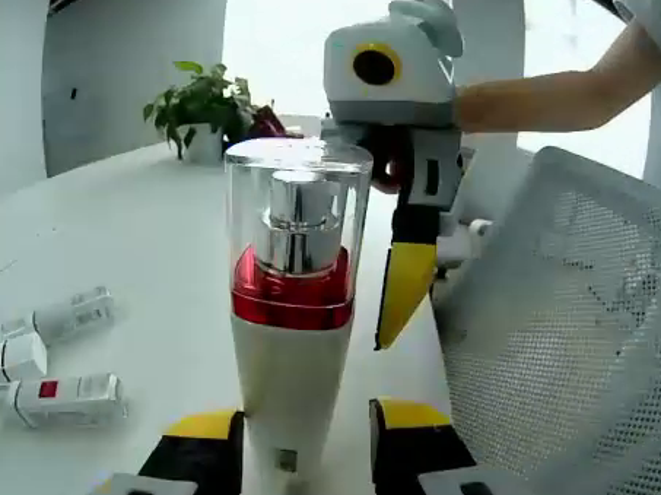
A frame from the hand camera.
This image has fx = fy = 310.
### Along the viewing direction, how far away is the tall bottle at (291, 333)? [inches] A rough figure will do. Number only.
3

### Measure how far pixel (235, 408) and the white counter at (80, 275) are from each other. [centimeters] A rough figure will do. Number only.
27

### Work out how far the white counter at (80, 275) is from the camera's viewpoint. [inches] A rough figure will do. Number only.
11

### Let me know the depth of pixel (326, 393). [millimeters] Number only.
99

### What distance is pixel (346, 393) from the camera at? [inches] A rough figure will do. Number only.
8

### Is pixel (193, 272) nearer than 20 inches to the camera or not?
yep

